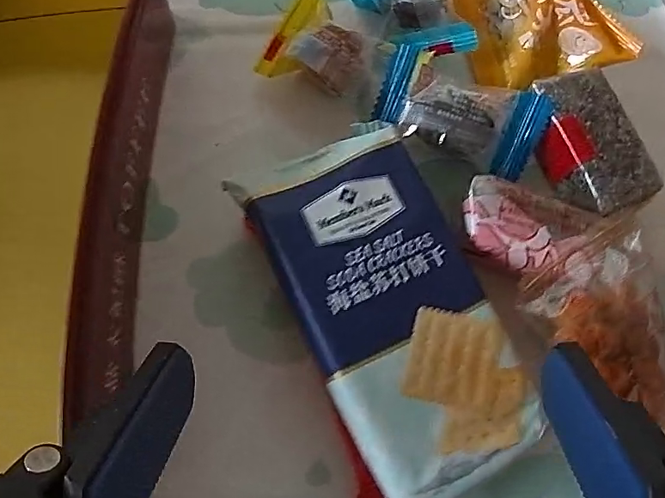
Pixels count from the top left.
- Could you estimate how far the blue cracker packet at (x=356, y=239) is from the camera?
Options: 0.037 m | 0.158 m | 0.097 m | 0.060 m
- 0.158 m
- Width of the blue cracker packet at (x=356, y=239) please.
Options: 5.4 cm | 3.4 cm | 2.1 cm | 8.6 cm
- 5.4 cm
